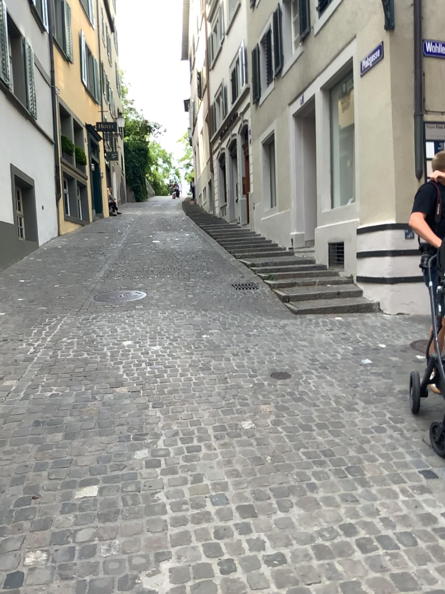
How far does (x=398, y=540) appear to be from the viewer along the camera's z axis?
2.12 metres

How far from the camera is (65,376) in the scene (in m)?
4.02

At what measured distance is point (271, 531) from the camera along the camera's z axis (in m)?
2.18

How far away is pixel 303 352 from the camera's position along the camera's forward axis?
4609mm

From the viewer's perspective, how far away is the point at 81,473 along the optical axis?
2.63 meters

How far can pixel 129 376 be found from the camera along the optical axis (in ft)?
13.2

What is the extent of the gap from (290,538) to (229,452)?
78 cm

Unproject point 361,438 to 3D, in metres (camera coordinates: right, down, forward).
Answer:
(0.85, 0.90, 3.00)

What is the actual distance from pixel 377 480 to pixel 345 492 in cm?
22

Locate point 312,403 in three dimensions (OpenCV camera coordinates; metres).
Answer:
(0.65, 0.81, 3.51)

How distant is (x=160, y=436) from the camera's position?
3.05 meters

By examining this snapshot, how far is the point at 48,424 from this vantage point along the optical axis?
3.20 meters

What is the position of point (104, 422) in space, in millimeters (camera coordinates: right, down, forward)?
(-768, 863, 3227)

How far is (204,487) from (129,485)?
0.38 meters

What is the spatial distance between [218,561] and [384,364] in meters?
2.71

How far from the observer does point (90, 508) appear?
2.34m

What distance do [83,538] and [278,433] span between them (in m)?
1.35
